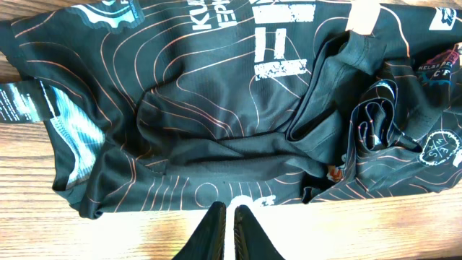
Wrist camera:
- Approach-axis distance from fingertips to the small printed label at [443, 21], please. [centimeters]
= 14.7
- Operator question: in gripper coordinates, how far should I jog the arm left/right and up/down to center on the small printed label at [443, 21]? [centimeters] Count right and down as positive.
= 17.9, -6.9
